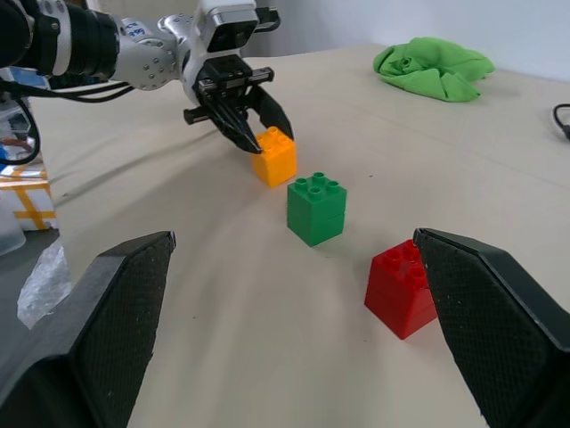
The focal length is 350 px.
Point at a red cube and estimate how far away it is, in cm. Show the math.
Location: (398, 294)
Edge pixels: (380, 254), (417, 329)
Size in the image = √((417 − 380)² + (329 − 254)²) = 84 px
Physical size ≈ 4.5 cm
Depth = focal length × physical size ÷ size in the image = 350 × 4.5 ÷ 84 = 18.8 cm
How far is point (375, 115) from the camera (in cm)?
47.5
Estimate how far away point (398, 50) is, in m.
0.592
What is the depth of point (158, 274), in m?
0.088
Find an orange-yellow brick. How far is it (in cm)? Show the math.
Location: (273, 165)
Edge pixels: (259, 134), (288, 178)
Size in the image = √((288 − 259)² + (178 − 134)²) = 53 px
Physical size ≈ 4.7 cm
Depth = focal length × physical size ÷ size in the image = 350 × 4.7 ÷ 53 = 31.0 cm
